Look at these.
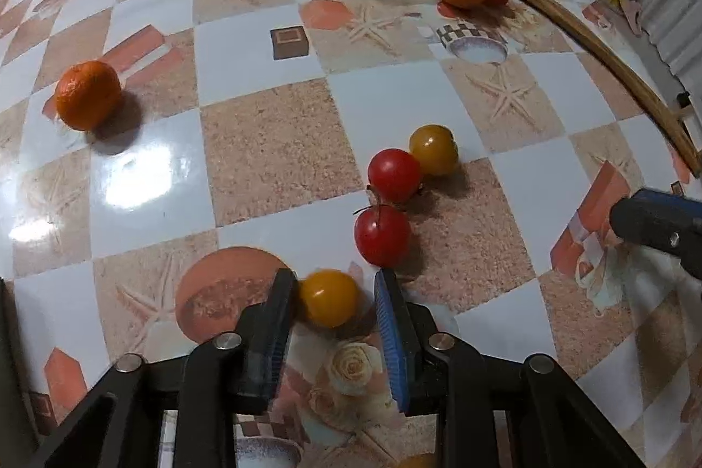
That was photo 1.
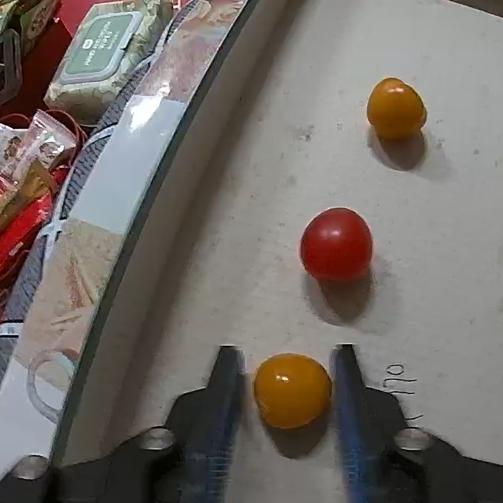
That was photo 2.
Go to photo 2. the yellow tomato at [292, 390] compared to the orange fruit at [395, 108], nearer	The yellow tomato
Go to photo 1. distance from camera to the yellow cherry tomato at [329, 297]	11.0cm
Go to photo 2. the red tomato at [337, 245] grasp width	2.1cm
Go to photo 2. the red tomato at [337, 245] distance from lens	12.1cm
